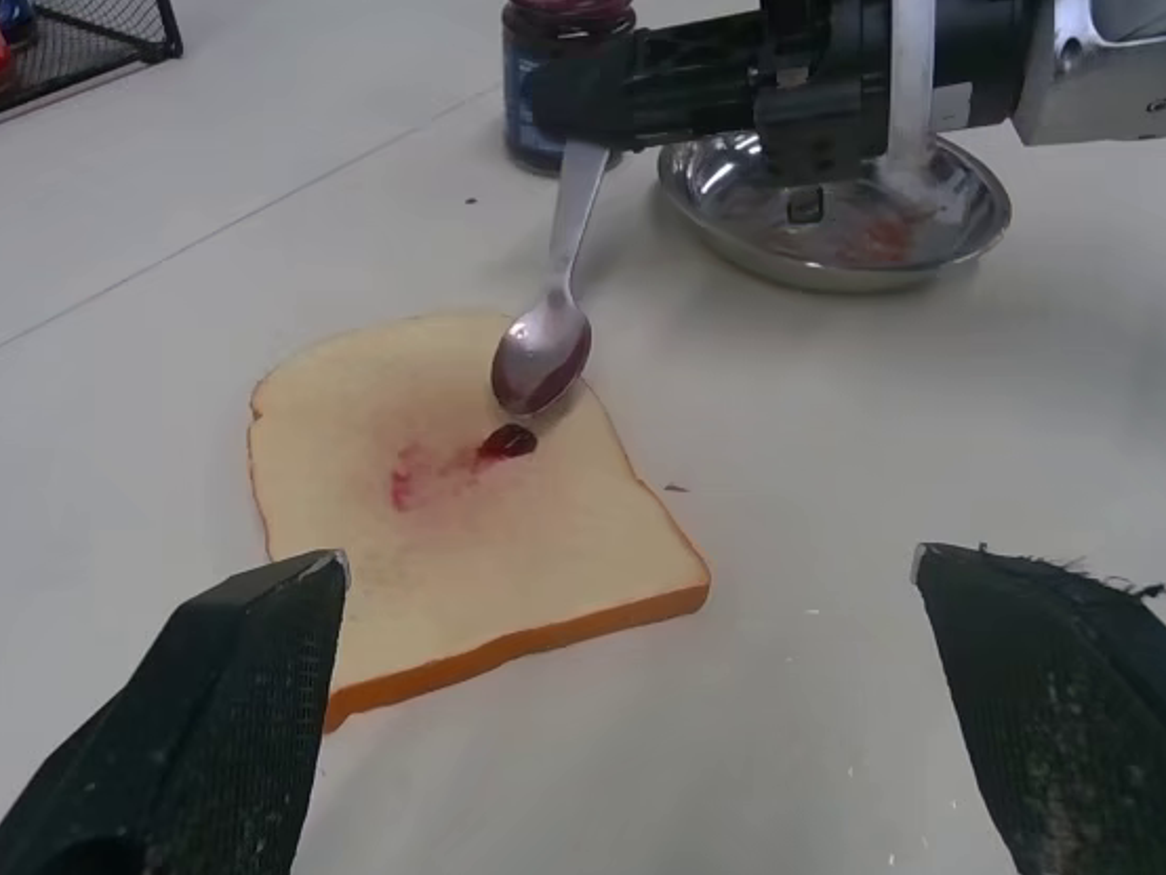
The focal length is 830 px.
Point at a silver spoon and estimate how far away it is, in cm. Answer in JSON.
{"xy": [539, 358], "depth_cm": 27.1}
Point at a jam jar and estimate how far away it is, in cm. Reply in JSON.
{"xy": [550, 24], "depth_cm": 34.1}
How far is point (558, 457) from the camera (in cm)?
26.5
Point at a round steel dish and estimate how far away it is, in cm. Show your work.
Pixel: (937, 207)
Opposite edges: (679, 208), (1009, 219)
Size in the image = sqrt((1009 - 679)^2 + (219 - 208)^2) = 330 px
True size: about 13.2 cm
Distance from the camera = focal length * true size / size in the image = 830 * 13.2 / 330 = 33.2 cm
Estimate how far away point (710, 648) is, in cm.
22.5
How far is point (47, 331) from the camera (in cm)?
31.5
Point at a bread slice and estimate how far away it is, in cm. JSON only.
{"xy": [489, 564], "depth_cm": 23.7}
